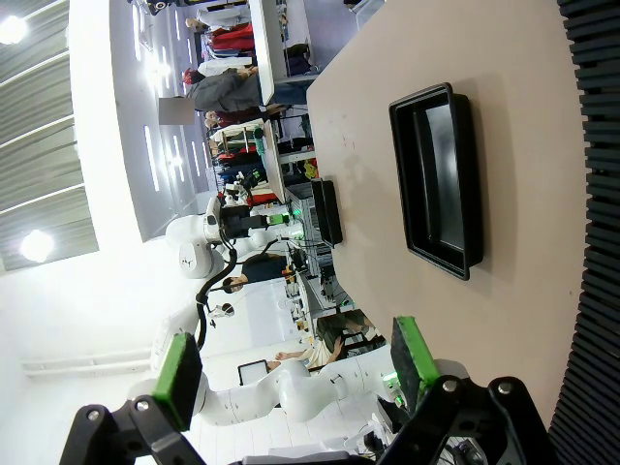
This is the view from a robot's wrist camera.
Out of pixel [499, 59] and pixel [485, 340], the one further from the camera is pixel [485, 340].
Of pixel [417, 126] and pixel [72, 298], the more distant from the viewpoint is pixel [72, 298].
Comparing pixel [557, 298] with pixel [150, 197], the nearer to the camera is pixel [557, 298].
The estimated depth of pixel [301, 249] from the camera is 2776 mm.
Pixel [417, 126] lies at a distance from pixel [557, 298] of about 257 mm.
